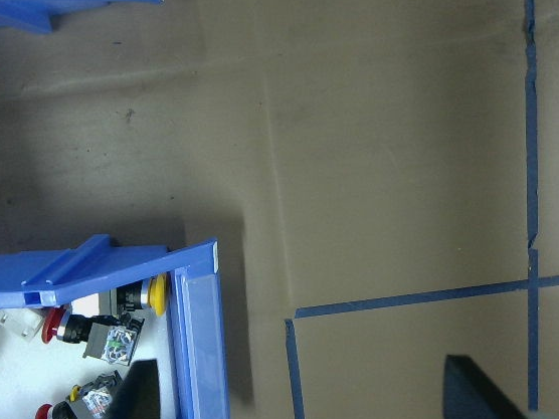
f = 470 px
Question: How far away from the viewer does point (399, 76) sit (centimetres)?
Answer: 41.0 centimetres or so.

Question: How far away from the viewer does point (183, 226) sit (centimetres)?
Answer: 43.4 centimetres or so.

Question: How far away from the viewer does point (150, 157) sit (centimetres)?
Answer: 41.9 centimetres or so.

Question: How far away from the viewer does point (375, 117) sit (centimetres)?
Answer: 41.7 centimetres or so.

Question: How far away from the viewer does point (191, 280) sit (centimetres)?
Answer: 38.0 centimetres or so.

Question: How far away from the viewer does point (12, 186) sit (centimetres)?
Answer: 42.0 centimetres or so.

